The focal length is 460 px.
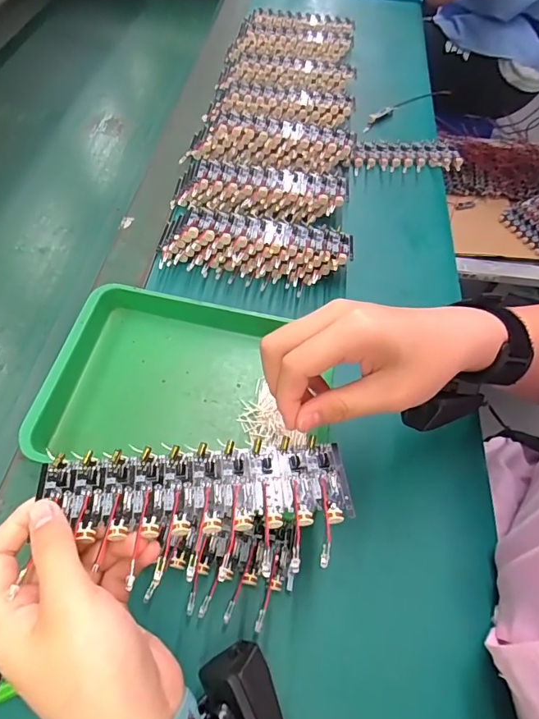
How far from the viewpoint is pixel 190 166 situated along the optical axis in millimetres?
500

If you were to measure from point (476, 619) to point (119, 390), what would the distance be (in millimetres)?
294

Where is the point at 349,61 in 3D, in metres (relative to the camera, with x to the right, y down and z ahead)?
(0.119, -0.464, 0.681)

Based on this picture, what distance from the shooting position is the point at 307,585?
0.30 meters

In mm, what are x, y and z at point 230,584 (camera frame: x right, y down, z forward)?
(-28, 141, 301)

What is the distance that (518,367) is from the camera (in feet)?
0.98

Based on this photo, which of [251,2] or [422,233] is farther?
[251,2]

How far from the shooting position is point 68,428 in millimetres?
340

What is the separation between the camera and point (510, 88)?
1.06 m

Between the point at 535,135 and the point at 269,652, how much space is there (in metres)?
1.47

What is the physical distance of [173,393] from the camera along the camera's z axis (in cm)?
36.6

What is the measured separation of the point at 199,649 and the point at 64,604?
12.5 centimetres

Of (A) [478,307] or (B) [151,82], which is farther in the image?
(B) [151,82]

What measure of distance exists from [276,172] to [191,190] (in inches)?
3.71

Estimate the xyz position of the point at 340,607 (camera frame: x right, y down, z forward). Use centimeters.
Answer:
(4.2, 15.4, 30.3)

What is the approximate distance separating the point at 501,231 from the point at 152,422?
797mm

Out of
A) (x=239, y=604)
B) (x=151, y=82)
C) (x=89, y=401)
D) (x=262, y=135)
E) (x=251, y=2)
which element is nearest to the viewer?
(x=239, y=604)

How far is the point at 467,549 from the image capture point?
13.26 inches

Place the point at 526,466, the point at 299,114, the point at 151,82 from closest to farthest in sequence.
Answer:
the point at 526,466
the point at 299,114
the point at 151,82

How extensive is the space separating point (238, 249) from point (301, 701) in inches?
13.49

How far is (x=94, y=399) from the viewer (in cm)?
35.5

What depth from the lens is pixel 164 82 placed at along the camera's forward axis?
39.02 inches

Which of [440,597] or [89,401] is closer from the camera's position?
[440,597]
